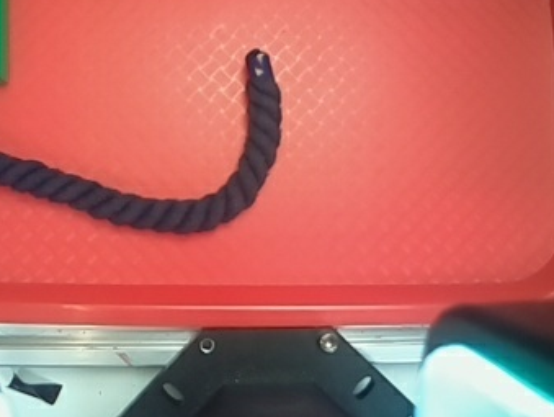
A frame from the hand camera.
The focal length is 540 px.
How far off is the surface at (234, 262) from whoever took this picture?
1) 28 cm 2) 15 cm

1

The surface at (206, 77) is how far from the camera?
1) 28 cm 2) 16 cm 3) 9 cm

1

What is the true 3D distance from the surface at (206, 77) to the surface at (262, 229)?
1) 8 cm 2) 2 cm 3) 4 cm 4) 17 cm

1

In three-dimensional space, how far apart are the surface at (108, 154) and the surface at (522, 264)?
1) 34 cm 2) 52 cm 3) 23 cm

3

Depth to the surface at (80, 412), please.
1) 27 cm 2) 56 cm 3) 39 cm 4) 19 cm

1

Between the surface at (8, 355) and the surface at (80, 412), what's the distance?
1) 3 cm 2) 5 cm 3) 2 cm

2

Please verify whether the lens is less than 10 cm from the surface at (8, 355).
1) Yes 2) No

2

From where this photo was taken, how far away is the surface at (108, 154)?
1) 27 cm 2) 46 cm

1

